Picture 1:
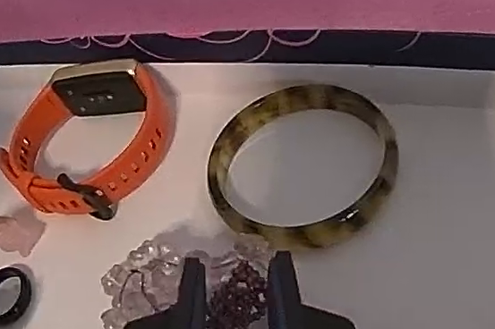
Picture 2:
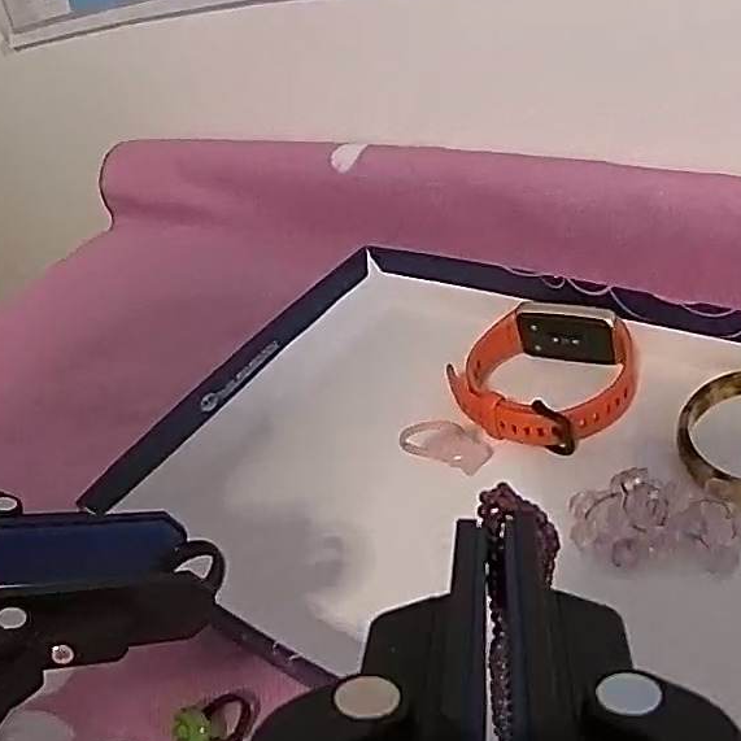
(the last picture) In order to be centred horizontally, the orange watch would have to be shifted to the left.
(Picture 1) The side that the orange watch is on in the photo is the left.
